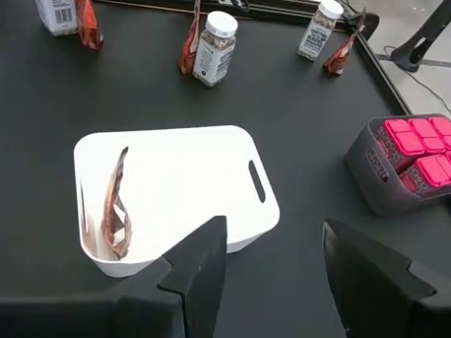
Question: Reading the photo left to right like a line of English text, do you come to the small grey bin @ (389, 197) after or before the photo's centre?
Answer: After.

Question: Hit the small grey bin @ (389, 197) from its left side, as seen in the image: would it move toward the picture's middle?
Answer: No.

